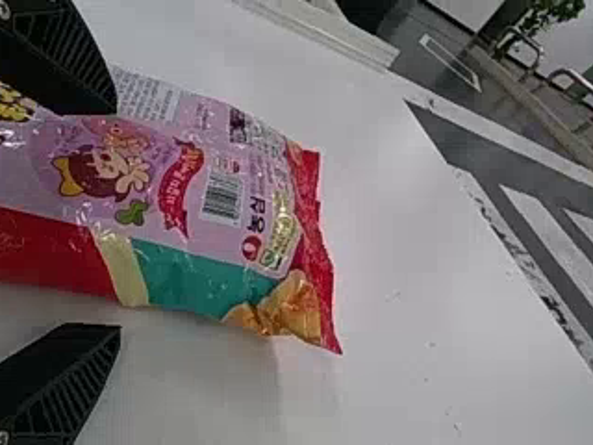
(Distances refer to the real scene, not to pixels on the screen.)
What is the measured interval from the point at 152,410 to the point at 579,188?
5.494 m

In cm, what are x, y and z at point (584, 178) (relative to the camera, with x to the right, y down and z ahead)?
(352.0, -53.7, 517.1)

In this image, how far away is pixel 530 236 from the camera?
2.842 meters

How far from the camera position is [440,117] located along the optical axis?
3680mm

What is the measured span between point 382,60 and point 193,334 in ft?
2.089

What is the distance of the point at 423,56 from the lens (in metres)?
5.221

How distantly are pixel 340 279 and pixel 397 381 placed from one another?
74mm

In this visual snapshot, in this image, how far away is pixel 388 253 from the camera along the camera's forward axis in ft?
1.125

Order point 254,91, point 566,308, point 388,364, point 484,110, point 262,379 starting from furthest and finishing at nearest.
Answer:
point 484,110 > point 566,308 > point 254,91 > point 388,364 > point 262,379

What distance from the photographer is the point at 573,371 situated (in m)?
0.367

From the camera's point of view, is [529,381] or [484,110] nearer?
[529,381]

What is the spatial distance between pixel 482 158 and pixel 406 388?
3.644 meters

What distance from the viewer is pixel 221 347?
0.672 ft

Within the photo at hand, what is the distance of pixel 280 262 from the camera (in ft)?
0.652

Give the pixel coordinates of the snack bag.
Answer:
(173, 195)

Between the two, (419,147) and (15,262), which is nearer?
(15,262)

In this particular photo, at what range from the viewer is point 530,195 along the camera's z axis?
3.505 metres

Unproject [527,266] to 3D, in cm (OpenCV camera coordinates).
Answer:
(136.2, 25.9, 248.3)
